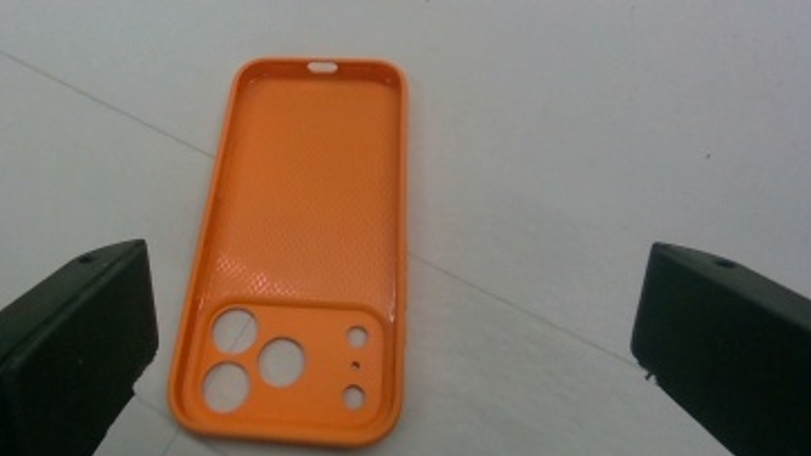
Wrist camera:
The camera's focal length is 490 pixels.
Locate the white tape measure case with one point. No white tape measure case in this image.
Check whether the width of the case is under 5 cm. Nope.
